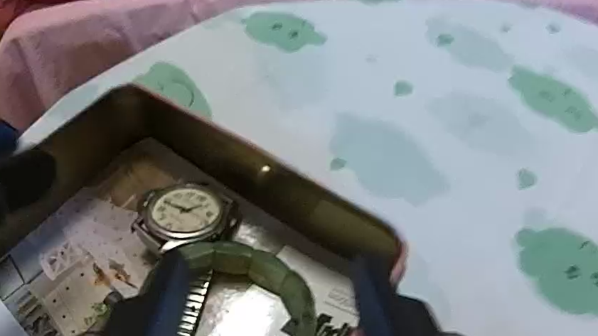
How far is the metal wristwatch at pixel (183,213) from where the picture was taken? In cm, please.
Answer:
18.0 centimetres.
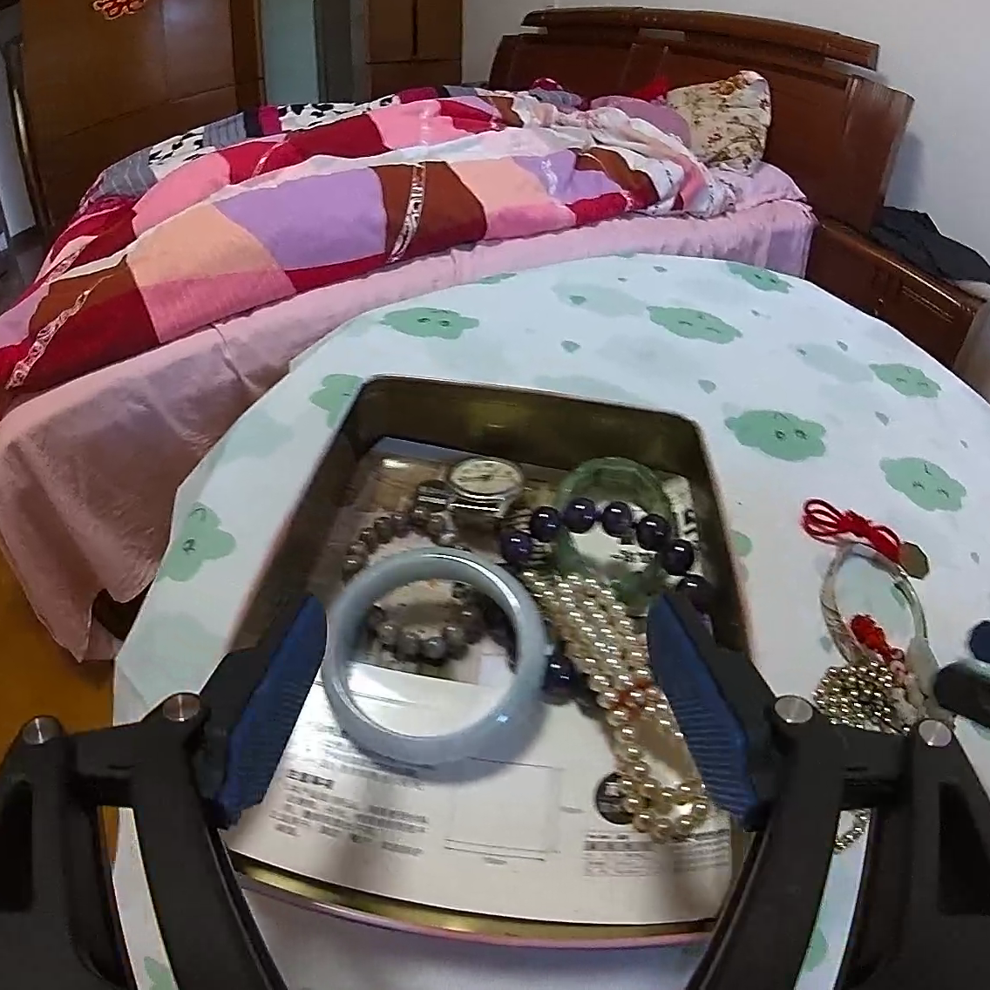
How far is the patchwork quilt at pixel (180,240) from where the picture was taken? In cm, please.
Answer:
64.6 centimetres.
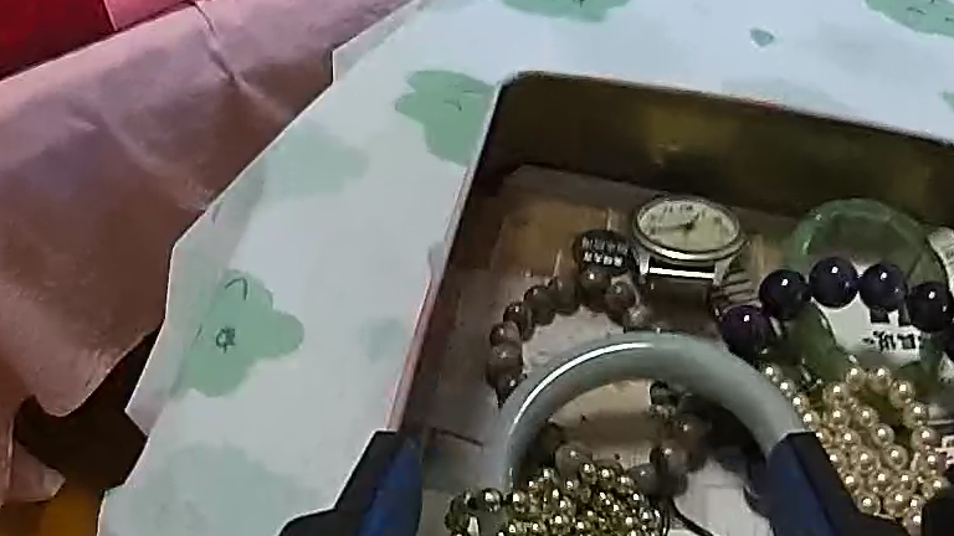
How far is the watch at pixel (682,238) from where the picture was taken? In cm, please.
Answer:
21.3 centimetres.
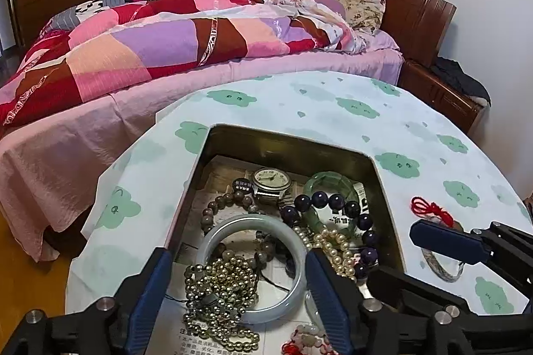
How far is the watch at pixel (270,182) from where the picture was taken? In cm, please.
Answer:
21.6 centimetres.
